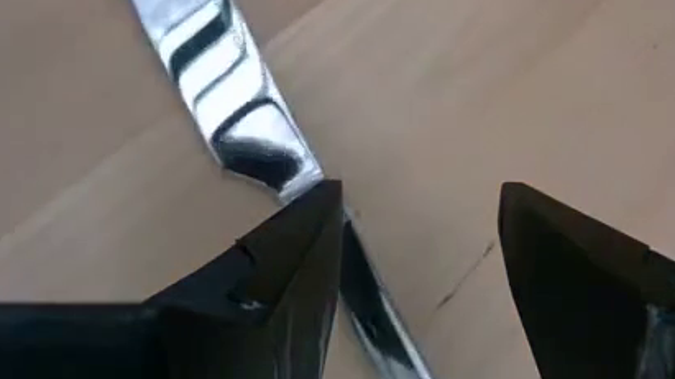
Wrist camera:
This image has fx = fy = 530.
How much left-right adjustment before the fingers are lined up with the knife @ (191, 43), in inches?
left 1.8 in
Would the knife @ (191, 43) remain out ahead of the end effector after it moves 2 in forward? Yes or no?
no
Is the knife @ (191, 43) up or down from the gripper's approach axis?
up
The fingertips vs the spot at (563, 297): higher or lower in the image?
higher
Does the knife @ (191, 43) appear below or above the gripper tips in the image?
above
